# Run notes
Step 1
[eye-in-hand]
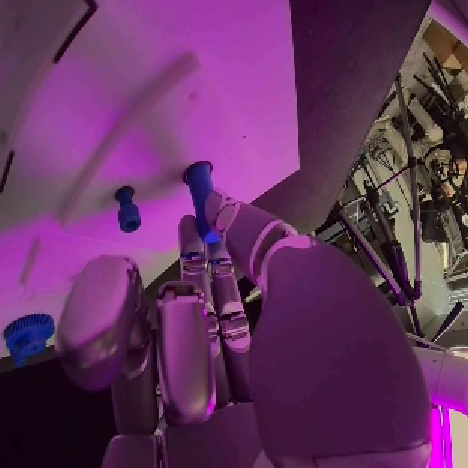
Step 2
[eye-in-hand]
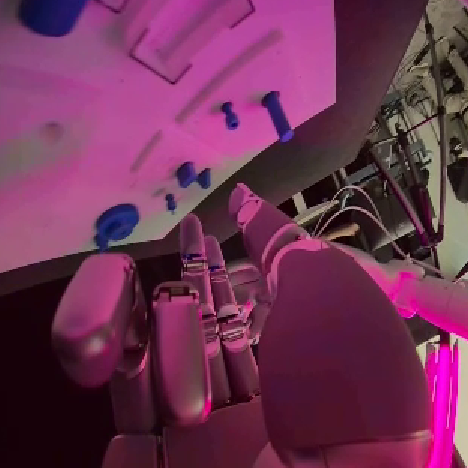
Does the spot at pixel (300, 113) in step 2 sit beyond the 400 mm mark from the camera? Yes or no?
no
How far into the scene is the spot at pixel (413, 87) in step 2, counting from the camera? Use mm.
1797 mm.
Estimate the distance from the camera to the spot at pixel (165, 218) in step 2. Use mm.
That's 371 mm.
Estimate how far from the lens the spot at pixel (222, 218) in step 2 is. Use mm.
Maybe 558 mm.
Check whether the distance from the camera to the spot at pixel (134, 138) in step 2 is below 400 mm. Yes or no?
yes
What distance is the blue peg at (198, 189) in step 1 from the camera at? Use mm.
Close to 131 mm.
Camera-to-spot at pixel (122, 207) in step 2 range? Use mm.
Around 252 mm.
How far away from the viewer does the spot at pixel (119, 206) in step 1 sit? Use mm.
It's 129 mm away.
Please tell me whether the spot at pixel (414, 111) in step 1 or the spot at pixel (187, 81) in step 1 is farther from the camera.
The spot at pixel (414, 111) in step 1, I'd say.
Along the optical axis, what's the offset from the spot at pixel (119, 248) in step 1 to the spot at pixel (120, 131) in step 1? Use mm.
Something like -72 mm.
